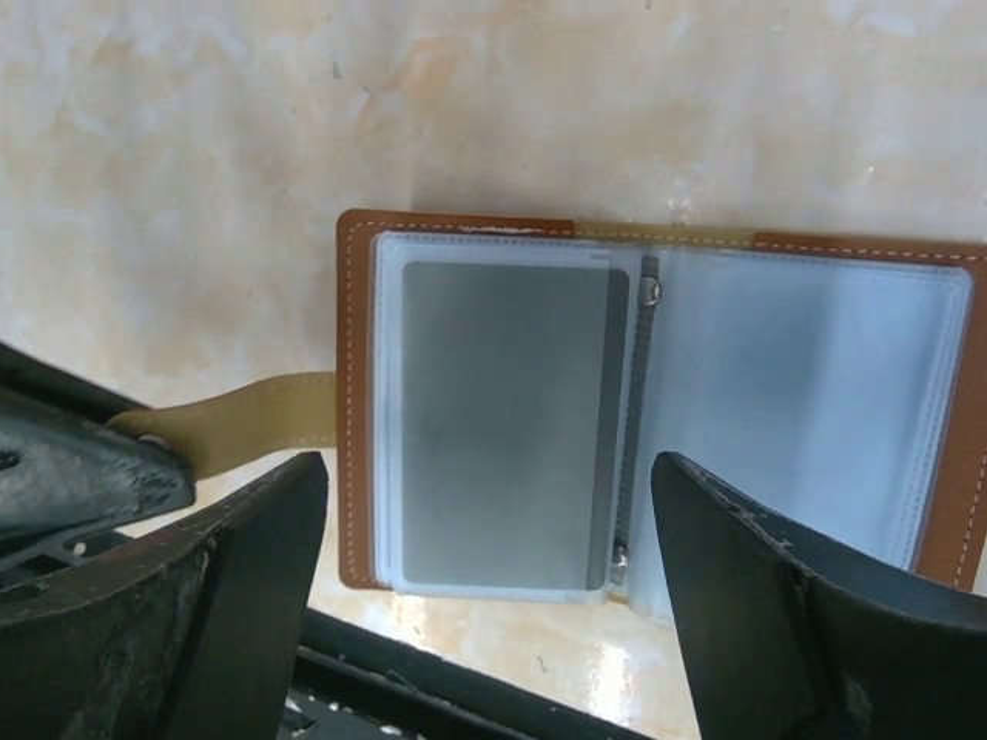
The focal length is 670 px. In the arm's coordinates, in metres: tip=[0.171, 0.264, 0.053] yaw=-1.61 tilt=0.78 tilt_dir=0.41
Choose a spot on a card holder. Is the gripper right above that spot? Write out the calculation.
Card holder: at (776, 404)
Where the gripper would land: (519, 444)
Gap right in the picture ≈ 0.059 m
Gap up in the picture ≈ 0.012 m
Picture right, in the arm's axes = (cos(yaw), sin(yaw)) = (cos(-1.61), sin(-1.61)) = (-0.039, -0.999)
Picture up, in the arm's axes = (-sin(yaw), cos(yaw)) = (0.999, -0.039)
Move = gap right × picture right + gap up × picture up = 0.059 × (-0.039, -0.999) + 0.012 × (0.999, -0.039) = (0.010, -0.059) m
New position = tip + move = (0.171, 0.264) + (0.010, -0.059) = (0.181, 0.205) m
Length of the move = √(0.010² + (-0.059)²) = 0.060 m
Lined up (within 0.02 m)? 0.060 ≥ 0.02, so no
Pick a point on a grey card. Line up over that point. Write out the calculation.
Grey card: at (514, 424)
Where the gripper would land: (519, 444)
Gap right in the picture ≈ -0.002 m
Gap up in the picture ≈ 0.005 m
Picture right, in the arm's axes = (cos(yaw), sin(yaw)) = (cos(-1.61), sin(-1.61)) = (-0.039, -0.999)
Picture up, in the arm's axes = (-sin(yaw), cos(yaw)) = (0.999, -0.039)
Move = gap right × picture right + gap up × picture up = -0.002 × (-0.039, -0.999) + 0.005 × (0.999, -0.039) = (0.005, 0.002) m
New position = tip + move = (0.171, 0.264) + (0.005, 0.002) = (0.176, 0.266) m
Length of the move = √(0.005² + 0.002²) = 0.005 m
Lined up before the move (within 0.02 m)? 0.005 < 0.02, so yes
